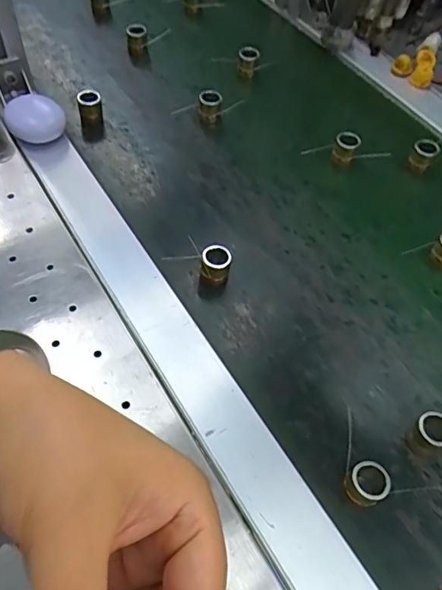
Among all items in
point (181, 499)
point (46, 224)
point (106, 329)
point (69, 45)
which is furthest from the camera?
point (69, 45)

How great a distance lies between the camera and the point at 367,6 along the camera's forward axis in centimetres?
49.9

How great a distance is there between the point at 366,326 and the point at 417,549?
0.139 meters

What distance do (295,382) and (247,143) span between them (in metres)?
0.222

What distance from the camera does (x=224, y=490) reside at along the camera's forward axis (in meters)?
0.257

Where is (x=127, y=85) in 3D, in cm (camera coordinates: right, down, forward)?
(-8.5, -18.8, 44.6)

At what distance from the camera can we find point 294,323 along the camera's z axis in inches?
13.08

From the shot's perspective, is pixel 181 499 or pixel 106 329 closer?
pixel 181 499

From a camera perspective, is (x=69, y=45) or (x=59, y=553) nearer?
(x=59, y=553)

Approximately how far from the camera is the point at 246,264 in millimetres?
353

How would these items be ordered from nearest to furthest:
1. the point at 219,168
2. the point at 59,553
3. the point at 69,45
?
1. the point at 59,553
2. the point at 219,168
3. the point at 69,45

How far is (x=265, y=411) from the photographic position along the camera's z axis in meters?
0.292

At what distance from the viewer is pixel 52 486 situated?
0.495ft

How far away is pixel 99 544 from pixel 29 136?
328mm

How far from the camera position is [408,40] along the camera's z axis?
1.783 feet

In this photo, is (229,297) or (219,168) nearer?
(229,297)

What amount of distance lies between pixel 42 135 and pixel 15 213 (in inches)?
2.92

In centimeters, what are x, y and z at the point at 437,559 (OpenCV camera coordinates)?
(11.3, 13.8, 25.2)

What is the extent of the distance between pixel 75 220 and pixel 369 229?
224mm

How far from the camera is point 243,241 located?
36.6cm

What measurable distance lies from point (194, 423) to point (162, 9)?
0.401m

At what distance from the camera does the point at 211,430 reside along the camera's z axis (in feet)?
0.899

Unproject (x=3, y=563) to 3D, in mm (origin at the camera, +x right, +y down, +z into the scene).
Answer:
(-107, 132, 227)
